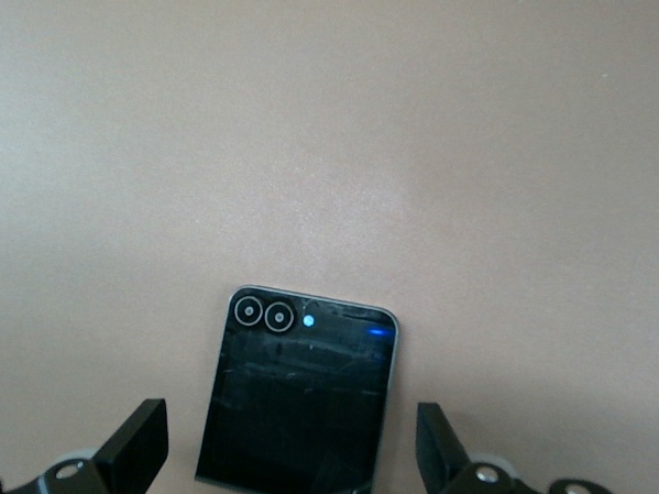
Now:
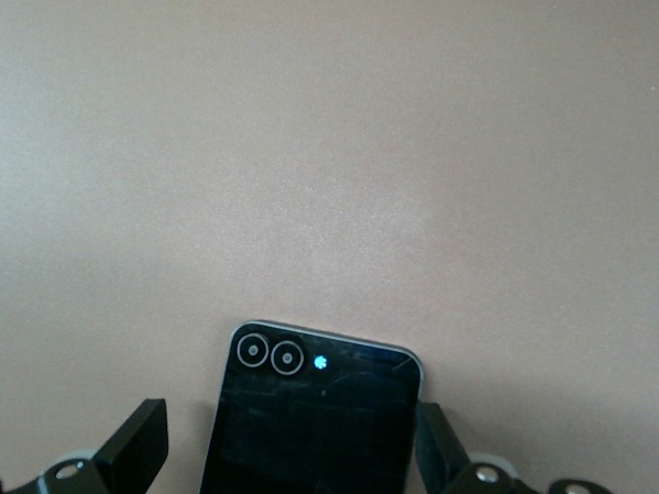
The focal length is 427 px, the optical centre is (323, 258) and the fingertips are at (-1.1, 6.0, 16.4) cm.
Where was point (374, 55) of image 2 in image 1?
[357, 46]
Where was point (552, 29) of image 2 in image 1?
[517, 21]
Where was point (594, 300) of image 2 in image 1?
[552, 265]
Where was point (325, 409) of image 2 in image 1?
[313, 363]
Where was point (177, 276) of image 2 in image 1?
[180, 249]
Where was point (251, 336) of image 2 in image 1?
[247, 298]
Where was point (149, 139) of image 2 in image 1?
[152, 124]
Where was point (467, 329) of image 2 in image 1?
[439, 292]
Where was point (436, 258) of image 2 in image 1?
[412, 229]
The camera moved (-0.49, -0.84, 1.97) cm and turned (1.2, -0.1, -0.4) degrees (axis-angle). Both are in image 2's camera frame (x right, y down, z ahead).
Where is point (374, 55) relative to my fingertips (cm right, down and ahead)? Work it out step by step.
Same point in image 1: (357, 46)
Lens distortion: small
Corrected for the turn = (357, 46) rotated by (-1.2, 0.1, 0.4) degrees = (359, 57)
Parallax in x = 359 − 374 = -15 px
Pixels from centre = 359 − 323 = 36 px
Depth = (focal length × move right − pixels from centre × move ahead) / parallax = (427 × (-0.49) − 36 × 1.97) / (-15) = (-209.23 − 70.92) / (-15) = -280.15 / (-15) = 18.7 cm
Right of the camera = (x − centre x) × depth / focal length = (374 − 323) × 18.7 / 427 = 2.2 cm
Down from the camera = (y − centre y) × depth / focal length = (55 − 258) × 18.7 / 427 = -8.9 cm
From the fingertips = (right, down, depth) − fingertips = (2.2, -8.9, 18.7) − (-1.1, 6.0, 16.4) = (3.3, -14.9, 2.3) cm
Between the fingers? no
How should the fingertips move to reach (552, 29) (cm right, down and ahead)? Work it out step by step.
Same point in image 1: (517, 21)
Lens distortion: small
Corrected for the turn = (517, 21) rotated by (-1.2, 0.1, 0.4) degrees = (517, 34)
Parallax in x = 517 − 552 = -35 px
Pixels from centre = 517 − 323 = 194 px
Depth = (focal length × move right − pixels from centre × move ahead) / parallax = (427 × (-0.49) − 194 × 1.97) / (-35) = (-209.23 − 382.18) / (-35) = -591.41 / (-35) = 16.9 cm
Right of the camera ≈ 9.2 cm
Down from the camera ≈ -9.2 cm
From the fingertips = (right, down, depth) − fingertips = (9.2, -9.2, 16.9) − (-1.1, 6.0, 16.4) = (10.3, -15.2, 0.5) cm
Between the fingers? no
